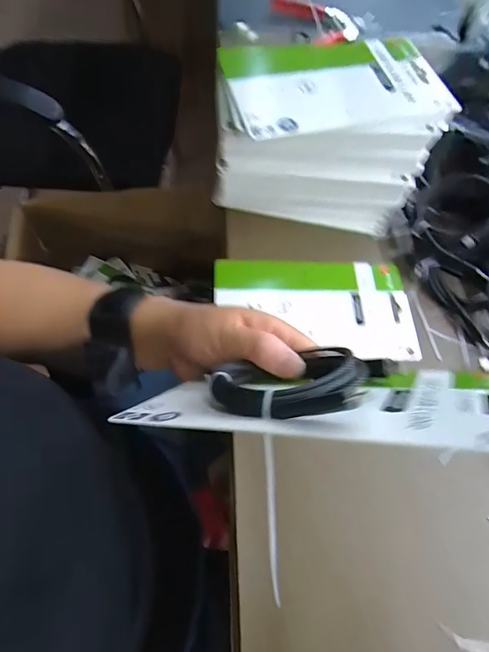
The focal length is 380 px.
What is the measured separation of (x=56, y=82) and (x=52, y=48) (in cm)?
9.5

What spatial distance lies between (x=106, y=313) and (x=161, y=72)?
2.673 feet

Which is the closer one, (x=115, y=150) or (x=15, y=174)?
(x=15, y=174)

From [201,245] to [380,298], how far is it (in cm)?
55.2

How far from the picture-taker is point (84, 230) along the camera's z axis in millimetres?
800

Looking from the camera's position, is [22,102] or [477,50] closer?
[477,50]

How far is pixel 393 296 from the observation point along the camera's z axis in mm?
364

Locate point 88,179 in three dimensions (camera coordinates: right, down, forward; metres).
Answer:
(-0.322, -0.302, 0.788)

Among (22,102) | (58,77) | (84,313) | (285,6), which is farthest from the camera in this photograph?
(58,77)

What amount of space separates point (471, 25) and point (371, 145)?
1.280ft

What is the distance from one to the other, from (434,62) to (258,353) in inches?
20.39

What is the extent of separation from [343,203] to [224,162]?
0.418ft

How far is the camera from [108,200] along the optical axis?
2.488 ft

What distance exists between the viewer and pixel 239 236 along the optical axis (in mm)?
398

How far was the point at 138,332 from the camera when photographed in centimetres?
28.1

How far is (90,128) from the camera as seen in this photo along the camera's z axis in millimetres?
1094

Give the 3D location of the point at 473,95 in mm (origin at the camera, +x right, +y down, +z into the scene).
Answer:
(254, -256, 425)

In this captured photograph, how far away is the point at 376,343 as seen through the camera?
1.117ft

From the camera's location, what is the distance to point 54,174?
2.553ft

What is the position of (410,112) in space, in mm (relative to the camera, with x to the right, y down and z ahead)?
(134, -172, 309)

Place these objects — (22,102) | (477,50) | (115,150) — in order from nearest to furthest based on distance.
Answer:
(477,50) < (22,102) < (115,150)

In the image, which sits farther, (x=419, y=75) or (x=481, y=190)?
(x=481, y=190)

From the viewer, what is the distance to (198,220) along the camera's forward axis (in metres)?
0.787
